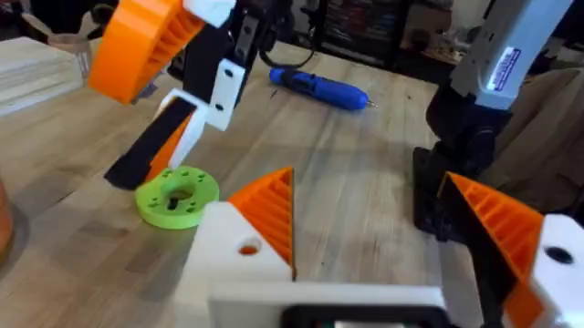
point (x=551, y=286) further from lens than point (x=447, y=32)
no
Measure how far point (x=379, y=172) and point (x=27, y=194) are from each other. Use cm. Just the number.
44.5
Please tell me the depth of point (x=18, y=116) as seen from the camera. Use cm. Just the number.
46.1
